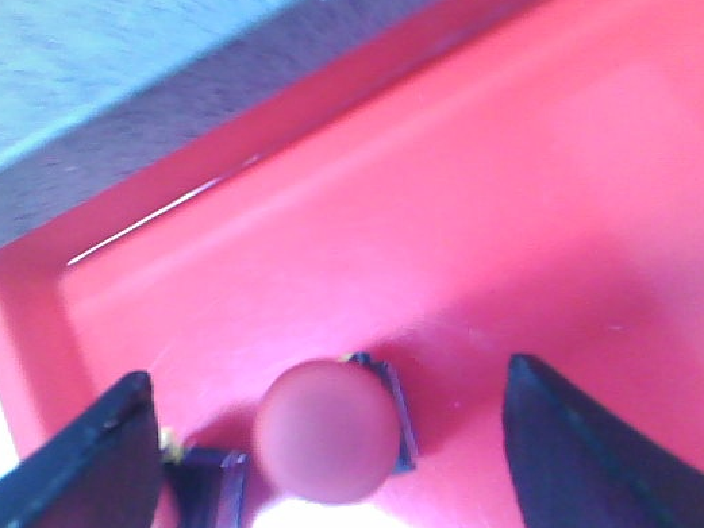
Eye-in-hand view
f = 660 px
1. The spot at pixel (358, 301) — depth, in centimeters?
The camera is 25.2 cm from the spot at pixel (358, 301).
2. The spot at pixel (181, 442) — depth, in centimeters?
The camera is 25.2 cm from the spot at pixel (181, 442).
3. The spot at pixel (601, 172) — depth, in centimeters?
The camera is 24.8 cm from the spot at pixel (601, 172).
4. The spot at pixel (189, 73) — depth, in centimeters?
The camera is 18.3 cm from the spot at pixel (189, 73).
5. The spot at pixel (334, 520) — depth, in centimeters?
The camera is 23.8 cm from the spot at pixel (334, 520).
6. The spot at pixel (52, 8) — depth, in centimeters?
The camera is 18.8 cm from the spot at pixel (52, 8).
